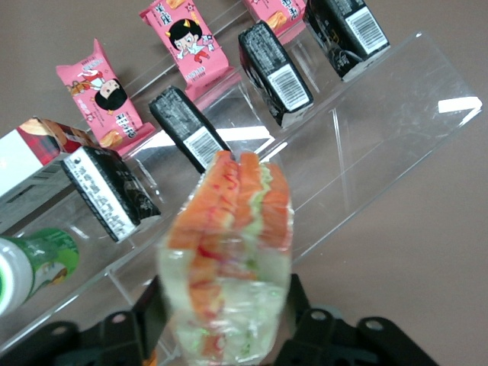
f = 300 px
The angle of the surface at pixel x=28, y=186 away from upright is 2 deg.
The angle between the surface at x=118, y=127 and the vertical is 84 deg.
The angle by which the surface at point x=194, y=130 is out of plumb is 87 deg.
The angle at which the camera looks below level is 88 deg.
